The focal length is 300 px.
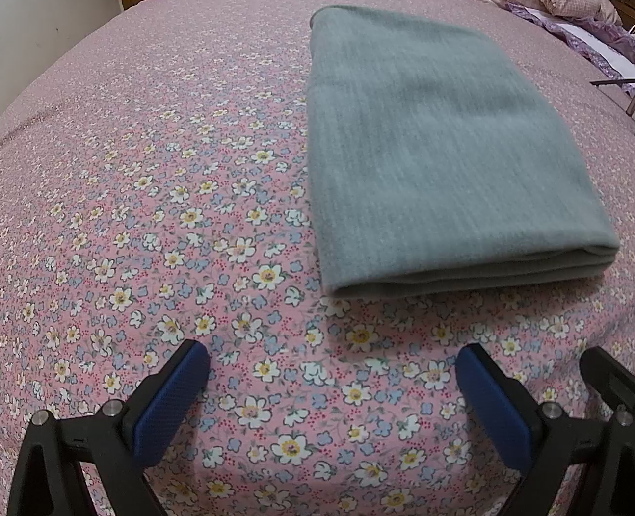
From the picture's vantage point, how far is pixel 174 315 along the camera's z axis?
0.395ft

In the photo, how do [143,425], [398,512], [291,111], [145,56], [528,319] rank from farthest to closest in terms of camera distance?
1. [145,56]
2. [291,111]
3. [528,319]
4. [398,512]
5. [143,425]

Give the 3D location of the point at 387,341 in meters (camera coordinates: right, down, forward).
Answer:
(0.028, 0.033, 0.115)

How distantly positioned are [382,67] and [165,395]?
0.18 metres

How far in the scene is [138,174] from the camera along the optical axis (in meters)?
0.16

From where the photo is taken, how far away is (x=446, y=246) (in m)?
0.09

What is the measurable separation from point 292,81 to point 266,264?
6.21 inches

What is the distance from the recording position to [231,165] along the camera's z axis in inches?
6.31

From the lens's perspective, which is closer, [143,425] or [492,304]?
[143,425]

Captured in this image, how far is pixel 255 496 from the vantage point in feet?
0.28

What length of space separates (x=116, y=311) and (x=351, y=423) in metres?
0.12

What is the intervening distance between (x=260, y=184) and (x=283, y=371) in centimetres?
9.4

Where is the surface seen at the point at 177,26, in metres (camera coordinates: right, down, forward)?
(-0.224, -0.359, 0.330)

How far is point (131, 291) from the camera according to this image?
4.93 inches

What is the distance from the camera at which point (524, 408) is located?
0.06 m

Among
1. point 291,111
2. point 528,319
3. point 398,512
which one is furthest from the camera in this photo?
point 291,111

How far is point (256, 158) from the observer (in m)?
0.16

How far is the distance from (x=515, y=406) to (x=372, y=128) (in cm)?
11.5

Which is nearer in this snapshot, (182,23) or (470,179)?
(470,179)

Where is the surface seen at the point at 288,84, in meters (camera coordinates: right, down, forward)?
(-0.023, -0.133, 0.203)

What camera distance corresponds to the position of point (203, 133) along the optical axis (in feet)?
0.58

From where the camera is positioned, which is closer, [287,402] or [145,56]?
[287,402]

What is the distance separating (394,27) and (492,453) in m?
0.27
